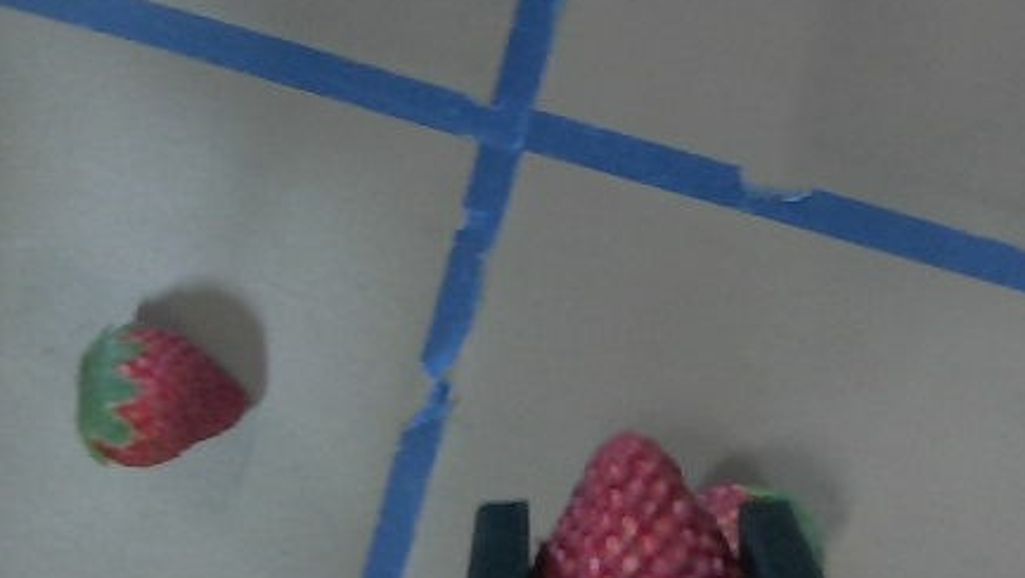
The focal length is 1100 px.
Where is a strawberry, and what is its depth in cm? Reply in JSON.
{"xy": [155, 396], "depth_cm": 23.4}
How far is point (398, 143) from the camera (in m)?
0.25
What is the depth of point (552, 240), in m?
0.25
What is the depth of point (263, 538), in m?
0.27
